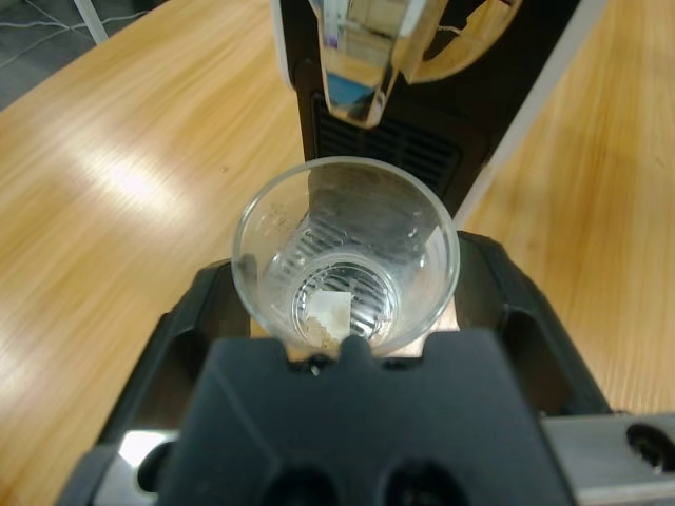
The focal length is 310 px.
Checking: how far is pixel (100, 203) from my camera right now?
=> 23.7 cm.
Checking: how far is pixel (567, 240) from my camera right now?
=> 24.5 cm.
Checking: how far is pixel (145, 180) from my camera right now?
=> 24.9 cm.
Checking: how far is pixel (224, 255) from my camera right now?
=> 22.4 cm.
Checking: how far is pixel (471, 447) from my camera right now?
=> 4.4 cm.
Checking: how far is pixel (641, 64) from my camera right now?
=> 36.5 cm.
